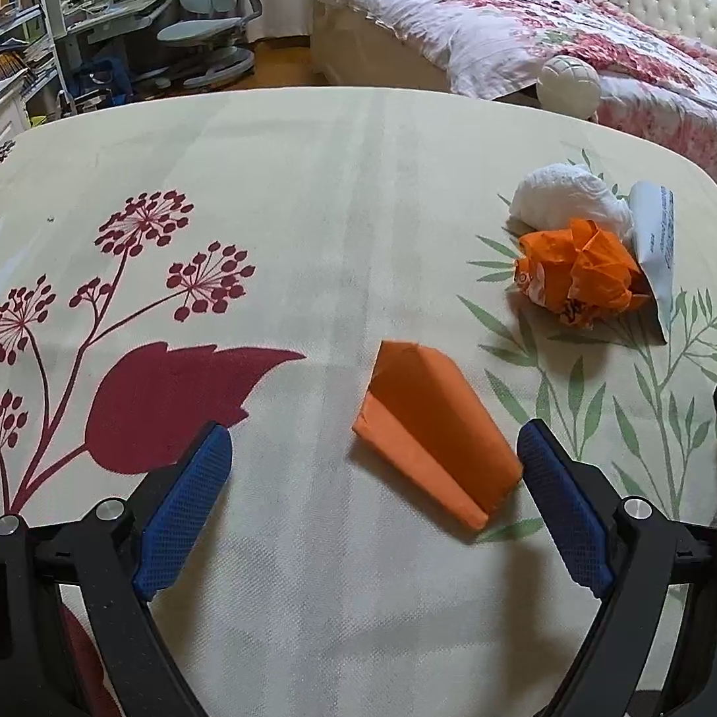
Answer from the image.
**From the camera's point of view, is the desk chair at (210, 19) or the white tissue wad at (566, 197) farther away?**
The desk chair is further away.

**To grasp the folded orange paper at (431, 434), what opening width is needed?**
Maybe 3.2 cm.

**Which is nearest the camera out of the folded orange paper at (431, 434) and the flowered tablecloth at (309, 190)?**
Closer: the folded orange paper

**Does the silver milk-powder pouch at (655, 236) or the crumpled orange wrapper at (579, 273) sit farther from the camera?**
Probably the silver milk-powder pouch.

